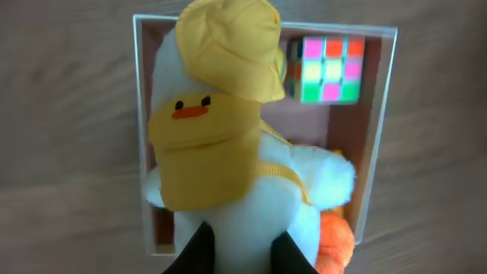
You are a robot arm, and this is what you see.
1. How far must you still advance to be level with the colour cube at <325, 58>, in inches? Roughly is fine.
6
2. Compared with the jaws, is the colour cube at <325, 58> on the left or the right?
right
